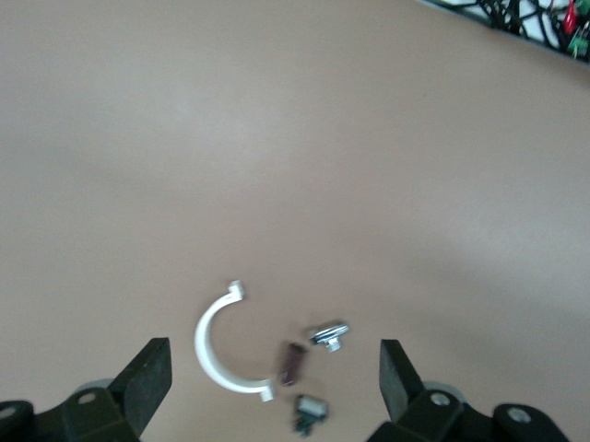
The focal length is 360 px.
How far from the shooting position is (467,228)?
0.541 metres

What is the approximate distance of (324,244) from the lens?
1.835ft

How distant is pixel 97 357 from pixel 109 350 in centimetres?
2.7

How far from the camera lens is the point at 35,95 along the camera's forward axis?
0.566 meters

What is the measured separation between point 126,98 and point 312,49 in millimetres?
298

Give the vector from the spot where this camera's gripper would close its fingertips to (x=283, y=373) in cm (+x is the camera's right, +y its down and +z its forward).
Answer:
(-1.3, 17.3, 39.9)

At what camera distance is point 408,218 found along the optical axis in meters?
0.546

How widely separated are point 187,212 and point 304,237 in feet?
0.626

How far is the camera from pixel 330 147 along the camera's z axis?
0.542 m

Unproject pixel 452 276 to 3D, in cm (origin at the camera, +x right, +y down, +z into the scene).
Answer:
(23.9, 8.0, 55.1)

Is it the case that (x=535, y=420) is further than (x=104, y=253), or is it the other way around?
(x=104, y=253)

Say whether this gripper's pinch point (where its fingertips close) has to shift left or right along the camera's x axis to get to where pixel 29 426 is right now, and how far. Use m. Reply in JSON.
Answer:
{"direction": "left", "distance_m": 0.063}

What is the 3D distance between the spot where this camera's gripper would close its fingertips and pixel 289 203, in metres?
0.403

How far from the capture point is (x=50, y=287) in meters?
0.602

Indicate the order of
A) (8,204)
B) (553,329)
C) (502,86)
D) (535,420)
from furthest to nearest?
1. (8,204)
2. (553,329)
3. (502,86)
4. (535,420)

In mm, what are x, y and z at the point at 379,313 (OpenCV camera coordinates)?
(129, 140, 565)

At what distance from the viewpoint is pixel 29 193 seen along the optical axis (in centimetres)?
58.6

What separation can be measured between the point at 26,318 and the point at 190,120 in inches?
17.59

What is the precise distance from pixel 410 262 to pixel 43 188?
60.6 cm

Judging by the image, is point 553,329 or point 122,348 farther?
point 122,348

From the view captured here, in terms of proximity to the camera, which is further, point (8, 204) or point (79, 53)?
point (8, 204)

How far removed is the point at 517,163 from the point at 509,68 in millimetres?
137

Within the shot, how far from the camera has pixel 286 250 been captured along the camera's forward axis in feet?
1.854

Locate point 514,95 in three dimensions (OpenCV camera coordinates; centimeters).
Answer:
(31.5, -18.9, 51.4)

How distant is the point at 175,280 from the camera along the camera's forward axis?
58.4 centimetres

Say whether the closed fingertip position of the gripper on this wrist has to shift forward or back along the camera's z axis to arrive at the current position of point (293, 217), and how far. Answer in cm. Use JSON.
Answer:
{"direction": "forward", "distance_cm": 39.4}

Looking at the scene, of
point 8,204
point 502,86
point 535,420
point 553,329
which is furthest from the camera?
point 8,204
